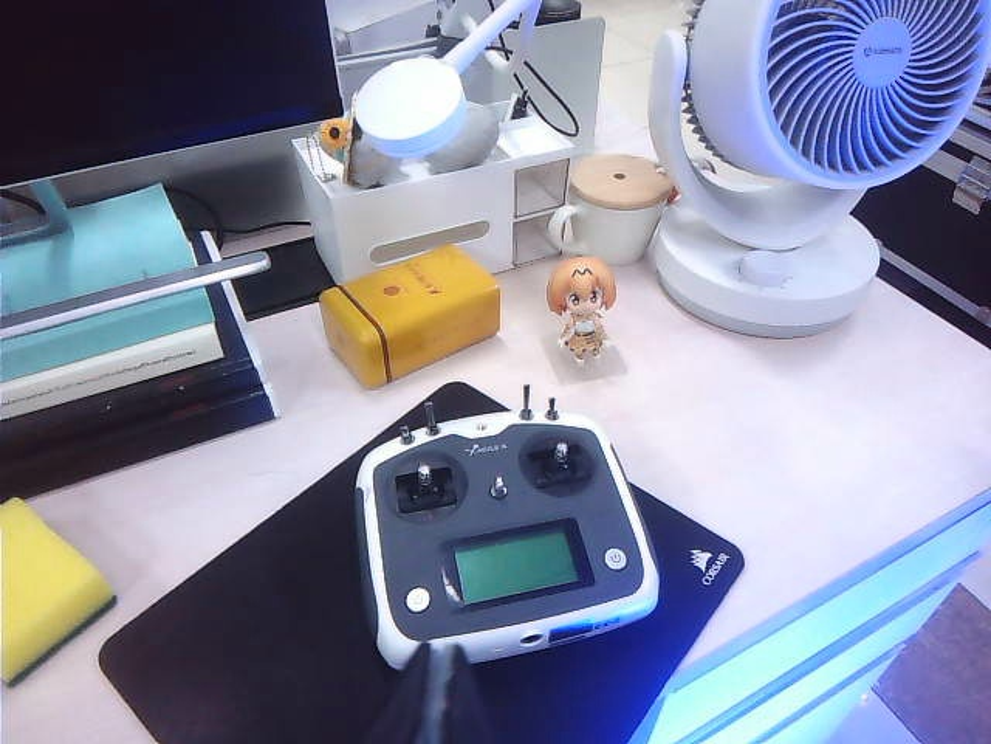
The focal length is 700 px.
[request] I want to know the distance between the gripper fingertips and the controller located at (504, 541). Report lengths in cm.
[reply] It measures 33.4 centimetres.
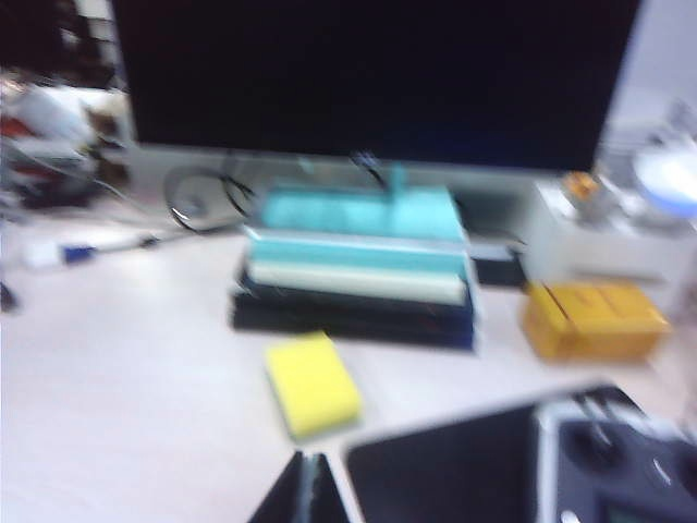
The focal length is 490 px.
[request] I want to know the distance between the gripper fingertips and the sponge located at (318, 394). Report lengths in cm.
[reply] It measures 39.2 centimetres.
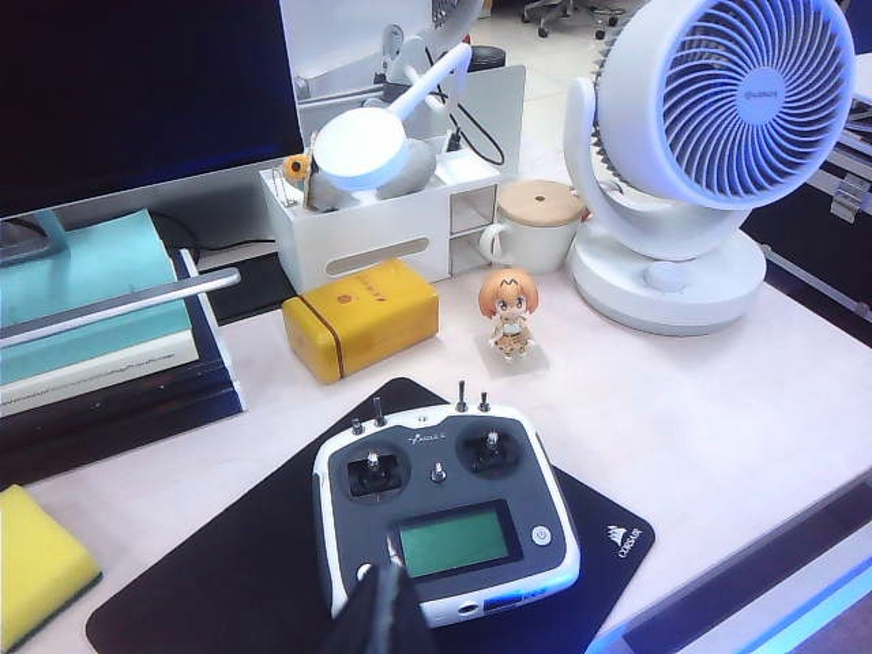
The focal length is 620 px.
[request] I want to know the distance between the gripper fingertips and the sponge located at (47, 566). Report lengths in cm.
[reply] It measures 43.4 centimetres.
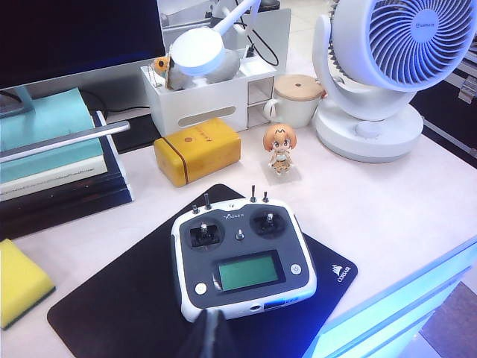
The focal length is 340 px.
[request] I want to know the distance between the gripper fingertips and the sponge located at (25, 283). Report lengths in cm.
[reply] It measures 42.5 centimetres.
